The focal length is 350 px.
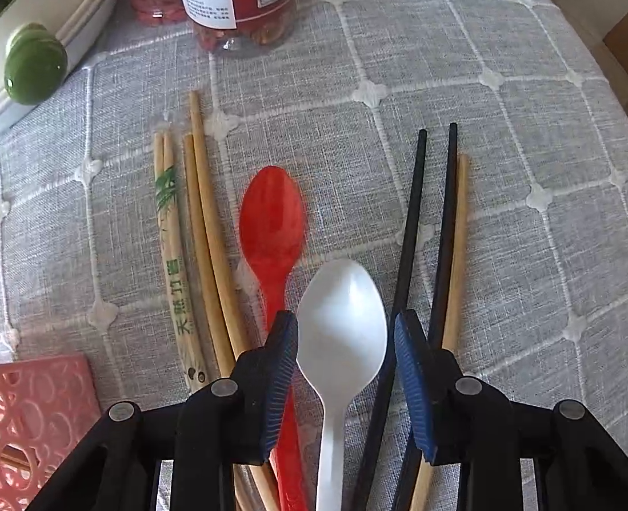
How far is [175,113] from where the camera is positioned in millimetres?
152

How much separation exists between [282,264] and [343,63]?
10.4 centimetres

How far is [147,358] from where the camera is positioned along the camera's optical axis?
13.7 cm

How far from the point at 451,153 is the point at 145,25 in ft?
0.619

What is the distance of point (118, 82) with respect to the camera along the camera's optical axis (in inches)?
6.01

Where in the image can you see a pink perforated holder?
(4, 429)

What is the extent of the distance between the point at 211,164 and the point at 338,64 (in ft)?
0.262

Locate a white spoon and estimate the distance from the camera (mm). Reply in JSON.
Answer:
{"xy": [342, 332], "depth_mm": 138}

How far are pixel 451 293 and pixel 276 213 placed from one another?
0.081 metres

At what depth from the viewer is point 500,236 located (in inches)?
5.79

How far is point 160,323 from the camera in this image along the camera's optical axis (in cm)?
14.0

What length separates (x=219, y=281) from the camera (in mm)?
137

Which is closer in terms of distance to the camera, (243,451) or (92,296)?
(243,451)

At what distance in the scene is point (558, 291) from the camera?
143 mm

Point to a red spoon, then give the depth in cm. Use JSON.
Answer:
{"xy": [273, 234], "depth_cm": 14.2}

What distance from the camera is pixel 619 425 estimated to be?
12.9 cm

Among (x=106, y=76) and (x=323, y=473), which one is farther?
(x=106, y=76)

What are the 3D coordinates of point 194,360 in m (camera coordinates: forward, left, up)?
(0.133, 0.049, -0.043)

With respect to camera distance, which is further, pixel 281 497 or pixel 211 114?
pixel 211 114

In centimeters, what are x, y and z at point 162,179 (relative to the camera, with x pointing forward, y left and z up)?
(14.5, 6.9, 3.3)
